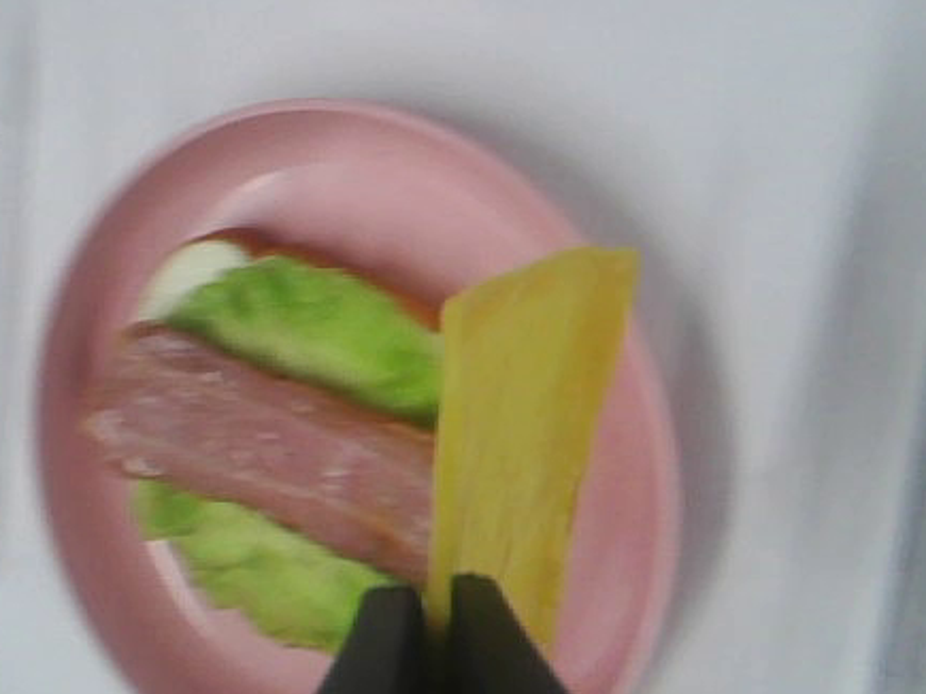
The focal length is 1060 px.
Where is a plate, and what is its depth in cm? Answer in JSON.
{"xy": [375, 186], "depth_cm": 31.4}
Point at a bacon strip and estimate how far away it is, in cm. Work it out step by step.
Pixel: (190, 416)
Edges: (251, 505), (297, 383)
Size in the image = √((297 - 251)² + (505 - 383)²) = 130 px
Physical size ≈ 4.0 cm
Depth = focal length × physical size / size in the image = 1060 × 4.0 / 130 = 32.6 cm
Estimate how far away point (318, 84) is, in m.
0.330
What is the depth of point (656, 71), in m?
0.292
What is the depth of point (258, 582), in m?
0.321
